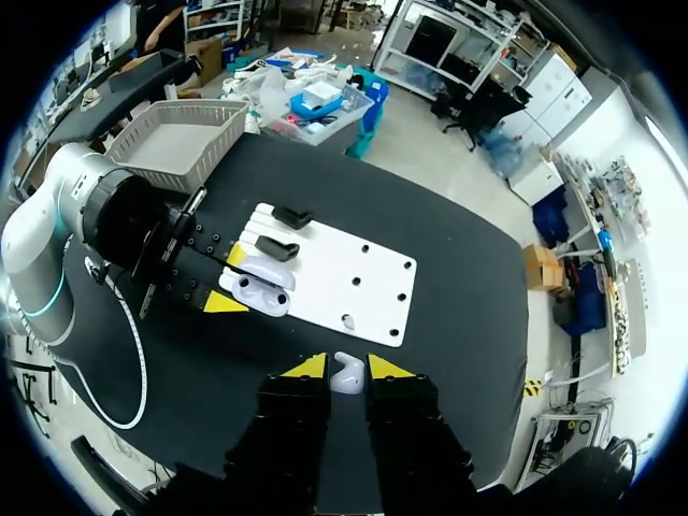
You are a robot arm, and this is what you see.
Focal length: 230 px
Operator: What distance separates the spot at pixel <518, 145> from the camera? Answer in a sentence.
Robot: I'd say 71.1 inches.
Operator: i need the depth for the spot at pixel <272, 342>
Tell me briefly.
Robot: About 12.0 inches from the camera.
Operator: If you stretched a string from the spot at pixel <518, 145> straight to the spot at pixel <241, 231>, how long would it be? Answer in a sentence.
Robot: That's roughly 117.0 inches.
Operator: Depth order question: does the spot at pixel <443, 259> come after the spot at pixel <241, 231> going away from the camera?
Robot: yes
